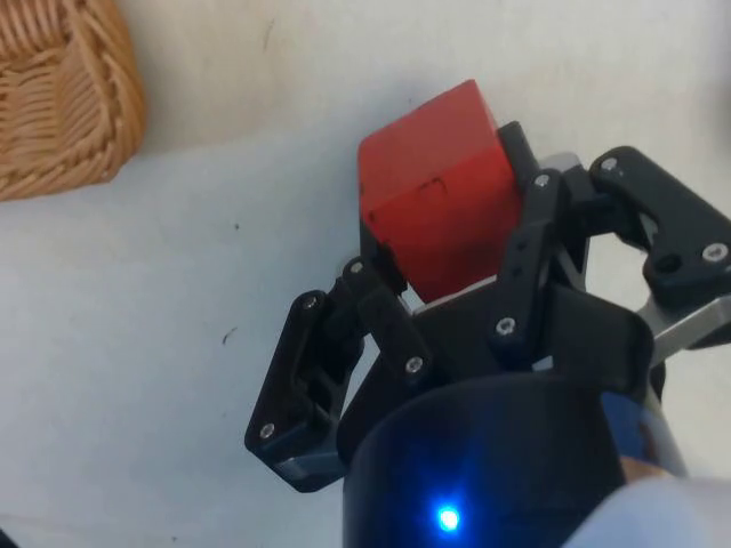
The distance between the lens and point column 249, row 33 is 28.7 cm.
The estimated depth of point column 122, row 284 from the camera is 37.2 cm.
The depth of point column 273, row 505 is 49.2 cm.
In this photo, of point column 229, row 46 and point column 112, row 233, the one closer to the camera is point column 229, row 46.
